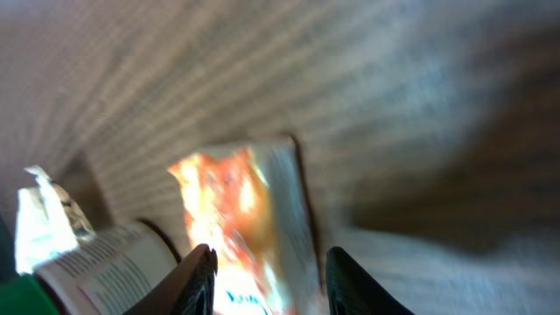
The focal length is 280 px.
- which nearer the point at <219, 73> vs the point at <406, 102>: the point at <406, 102>
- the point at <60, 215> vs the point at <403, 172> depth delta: 11.6 cm
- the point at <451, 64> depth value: 7.5 cm
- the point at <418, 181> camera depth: 8.8 cm
